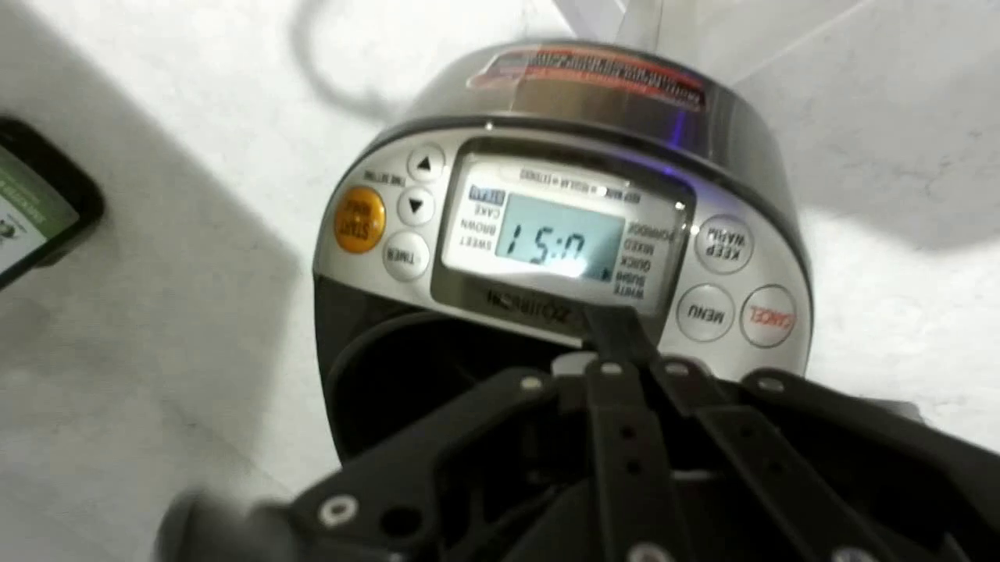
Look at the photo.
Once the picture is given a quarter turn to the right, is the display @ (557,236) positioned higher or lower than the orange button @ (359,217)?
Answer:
lower
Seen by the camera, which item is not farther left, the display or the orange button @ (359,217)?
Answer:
the display
